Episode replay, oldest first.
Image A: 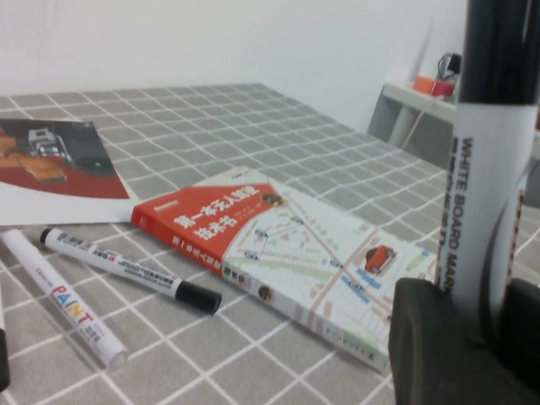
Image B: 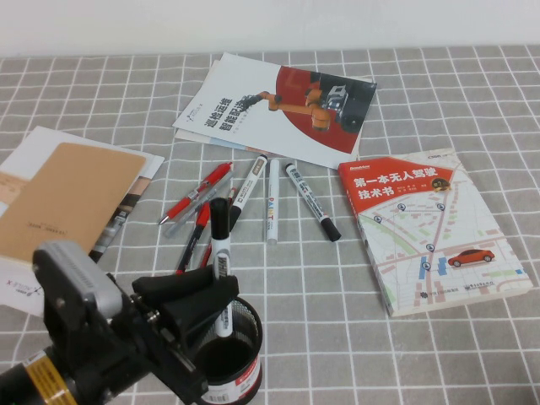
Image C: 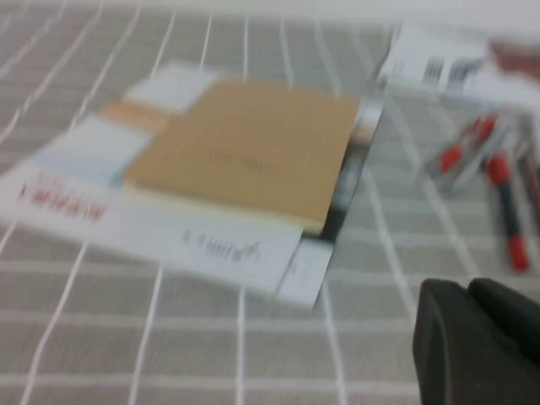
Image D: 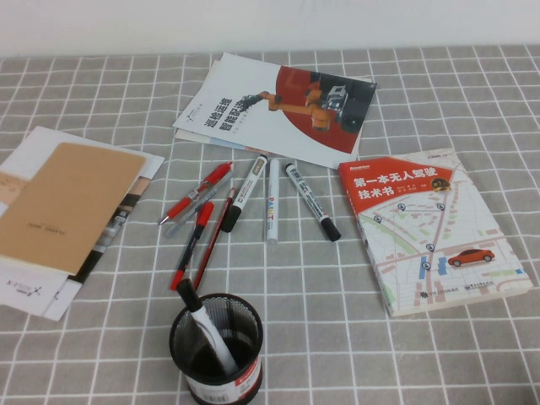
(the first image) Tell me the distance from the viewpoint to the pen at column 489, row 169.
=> 9.9 centimeters
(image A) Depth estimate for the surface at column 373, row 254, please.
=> 47.2 centimeters
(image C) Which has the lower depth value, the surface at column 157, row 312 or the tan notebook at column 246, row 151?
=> The surface at column 157, row 312
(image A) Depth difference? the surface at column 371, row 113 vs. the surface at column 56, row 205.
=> 88.8 centimeters
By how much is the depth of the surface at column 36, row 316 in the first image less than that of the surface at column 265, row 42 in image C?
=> 30.0 centimeters
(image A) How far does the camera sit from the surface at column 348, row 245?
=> 47.5 centimeters
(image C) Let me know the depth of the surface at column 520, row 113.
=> 51.3 centimeters
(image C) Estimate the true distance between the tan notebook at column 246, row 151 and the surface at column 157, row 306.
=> 15.1 centimeters
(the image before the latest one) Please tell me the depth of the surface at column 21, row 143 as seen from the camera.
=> 40.7 centimeters
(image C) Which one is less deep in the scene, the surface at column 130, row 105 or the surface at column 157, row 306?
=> The surface at column 157, row 306
